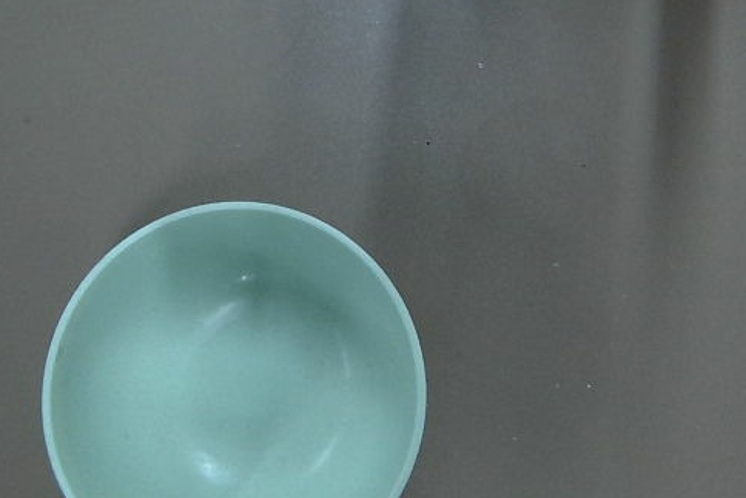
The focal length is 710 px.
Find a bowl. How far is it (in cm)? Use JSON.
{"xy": [235, 393], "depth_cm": 30.0}
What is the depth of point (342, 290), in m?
0.281
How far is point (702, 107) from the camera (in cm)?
32.1
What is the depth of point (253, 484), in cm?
29.1
